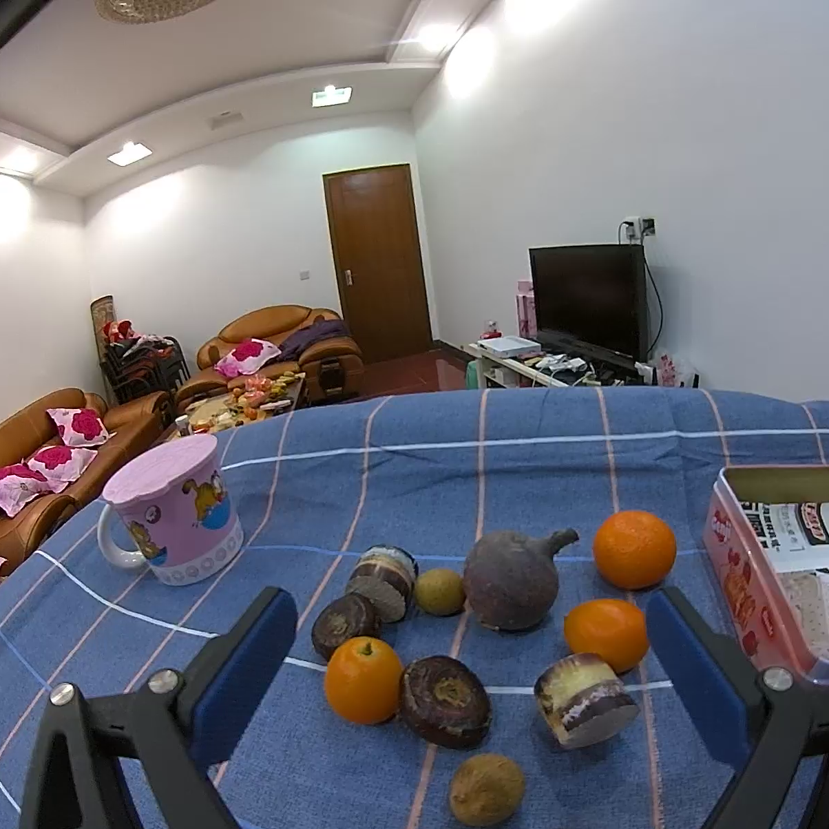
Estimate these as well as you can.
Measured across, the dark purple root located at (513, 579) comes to 4.4 centimeters.
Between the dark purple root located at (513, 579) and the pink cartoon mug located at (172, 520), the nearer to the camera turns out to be the dark purple root.
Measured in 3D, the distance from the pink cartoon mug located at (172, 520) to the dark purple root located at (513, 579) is 22.3 centimeters.
